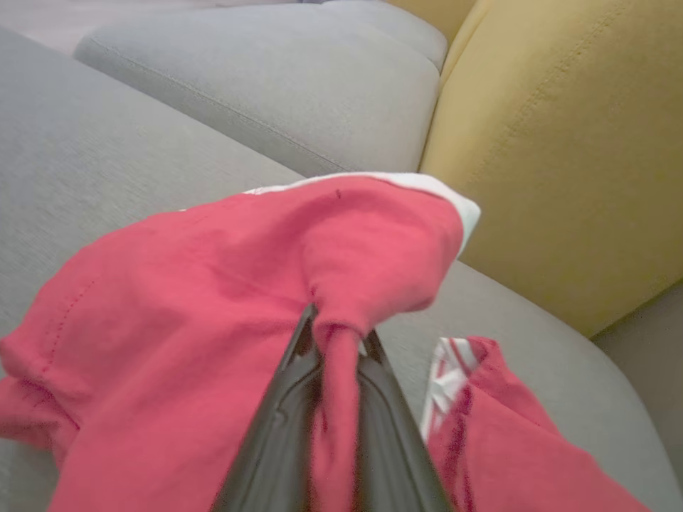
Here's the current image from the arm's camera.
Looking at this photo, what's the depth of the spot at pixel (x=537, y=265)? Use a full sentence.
Measured from the camera, the spot at pixel (x=537, y=265) is 0.441 m away.
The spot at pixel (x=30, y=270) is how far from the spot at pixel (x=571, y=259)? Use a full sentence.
The segment joining the spot at pixel (x=571, y=259) and the spot at pixel (x=30, y=270) has a length of 0.504 m.
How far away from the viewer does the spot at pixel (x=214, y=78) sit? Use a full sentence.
The image puts the spot at pixel (x=214, y=78) at a depth of 0.532 m.
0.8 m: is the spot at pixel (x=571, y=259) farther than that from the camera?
no
